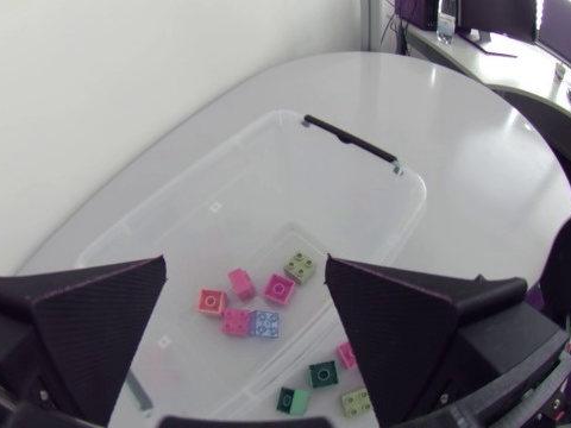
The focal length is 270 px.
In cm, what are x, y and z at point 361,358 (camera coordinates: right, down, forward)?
(2.8, 5.1, 8.3)

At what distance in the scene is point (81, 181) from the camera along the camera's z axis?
0.45 m

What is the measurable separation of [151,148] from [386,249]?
1.838ft

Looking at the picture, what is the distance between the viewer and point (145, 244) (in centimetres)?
23.7

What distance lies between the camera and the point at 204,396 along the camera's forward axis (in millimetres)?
268

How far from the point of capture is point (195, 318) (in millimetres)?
330

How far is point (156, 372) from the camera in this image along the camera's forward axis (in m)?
0.28

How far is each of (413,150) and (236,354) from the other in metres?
0.46

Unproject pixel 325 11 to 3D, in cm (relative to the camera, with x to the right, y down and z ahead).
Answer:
(19.0, -78.3, 83.5)

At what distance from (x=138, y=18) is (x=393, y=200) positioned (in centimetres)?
55.1

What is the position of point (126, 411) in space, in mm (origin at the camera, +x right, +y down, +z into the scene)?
(-199, 279, 246)

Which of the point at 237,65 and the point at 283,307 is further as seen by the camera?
the point at 237,65

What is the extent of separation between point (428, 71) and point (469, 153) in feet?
1.24

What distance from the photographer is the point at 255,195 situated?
323mm

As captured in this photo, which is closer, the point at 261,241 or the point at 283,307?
the point at 283,307

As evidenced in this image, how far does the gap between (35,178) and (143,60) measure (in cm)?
33.5

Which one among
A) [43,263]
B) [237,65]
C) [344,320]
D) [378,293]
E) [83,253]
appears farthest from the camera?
[237,65]

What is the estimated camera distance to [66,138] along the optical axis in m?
0.38

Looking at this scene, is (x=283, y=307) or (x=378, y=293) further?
(x=283, y=307)

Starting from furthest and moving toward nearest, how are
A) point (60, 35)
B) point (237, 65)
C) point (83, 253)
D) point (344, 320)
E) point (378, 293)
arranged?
point (237, 65) → point (60, 35) → point (83, 253) → point (344, 320) → point (378, 293)

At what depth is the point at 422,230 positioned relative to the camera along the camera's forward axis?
38.0 centimetres

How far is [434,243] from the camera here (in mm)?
365

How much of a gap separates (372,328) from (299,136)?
0.800 feet
